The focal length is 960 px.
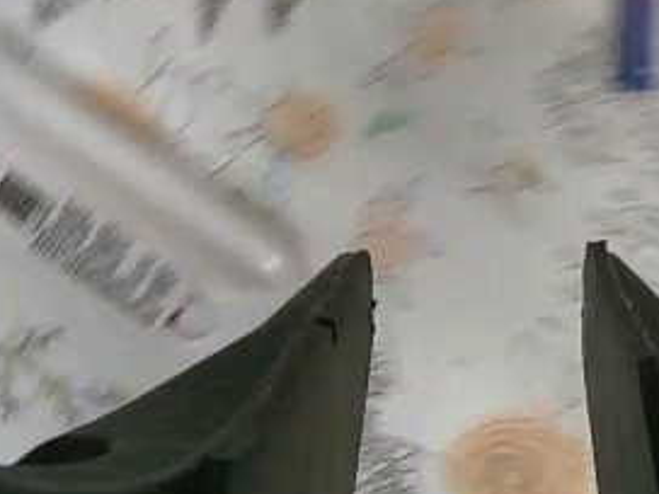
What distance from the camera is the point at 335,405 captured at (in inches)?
4.53

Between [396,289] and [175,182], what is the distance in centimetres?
6.5

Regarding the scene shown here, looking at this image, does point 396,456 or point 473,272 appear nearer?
point 473,272

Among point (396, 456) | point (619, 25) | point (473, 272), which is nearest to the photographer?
point (619, 25)

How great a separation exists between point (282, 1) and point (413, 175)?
0.185 ft

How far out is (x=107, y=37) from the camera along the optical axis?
0.257 m

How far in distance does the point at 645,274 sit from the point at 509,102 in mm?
59

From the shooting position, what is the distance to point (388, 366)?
0.884ft

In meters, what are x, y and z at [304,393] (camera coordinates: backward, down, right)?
(-0.097, 0.014, -0.002)

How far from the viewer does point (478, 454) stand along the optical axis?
10.71 inches

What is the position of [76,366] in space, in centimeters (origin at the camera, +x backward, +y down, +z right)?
(-28.7, 3.3, -7.0)

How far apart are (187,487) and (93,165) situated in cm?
19.1

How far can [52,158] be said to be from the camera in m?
0.247

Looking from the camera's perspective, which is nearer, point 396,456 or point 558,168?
point 558,168

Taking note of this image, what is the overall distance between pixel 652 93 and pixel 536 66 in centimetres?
3.1

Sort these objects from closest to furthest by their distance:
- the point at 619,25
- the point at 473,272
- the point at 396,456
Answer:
the point at 619,25, the point at 473,272, the point at 396,456

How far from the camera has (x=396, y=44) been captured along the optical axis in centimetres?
24.3

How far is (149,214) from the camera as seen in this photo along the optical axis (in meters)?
0.248

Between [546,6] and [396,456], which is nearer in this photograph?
[546,6]

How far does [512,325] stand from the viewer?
25.9cm

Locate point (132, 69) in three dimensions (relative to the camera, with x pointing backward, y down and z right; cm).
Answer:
(-25.8, -4.7, -5.1)

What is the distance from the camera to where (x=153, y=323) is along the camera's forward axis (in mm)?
253

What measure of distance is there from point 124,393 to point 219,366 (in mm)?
192
